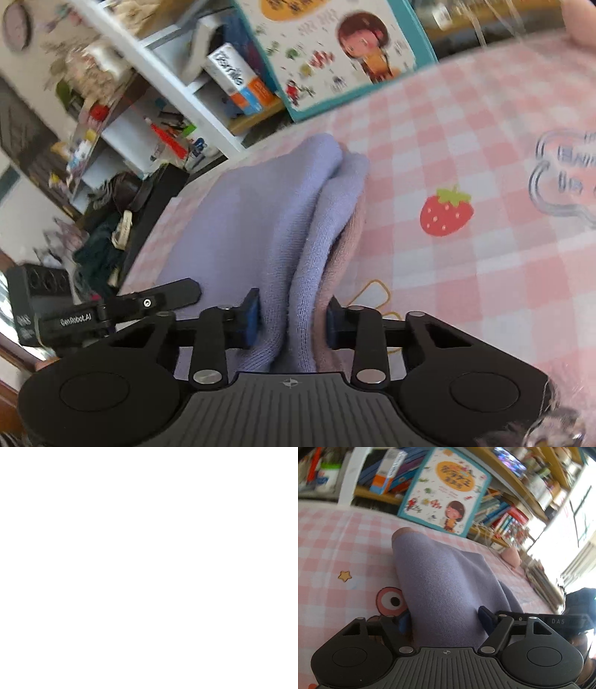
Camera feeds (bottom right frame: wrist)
Question: I need to know: is point <451, 667> nearer the camera than point <419, 639> is?
Answer: yep

Question: Which sits in front relative to the camera, point <371, 608> or point <381, 490>?
Answer: The nearer one is point <371, 608>.

Question: Point <359, 495> vs point <523, 592>: is the first one farther from the camera?
Answer: nope

Question: How far are point <451, 667> and point <547, 503> from each other?
Answer: About 81.4 centimetres, straight-line.

Question: Where along the depth axis is point <547, 503>, counting from the camera?
Answer: The camera is 51.9 centimetres from point <547, 503>.

Question: How far off is point <359, 495> from point <419, 639>?
Answer: My estimate is 41.0 centimetres.

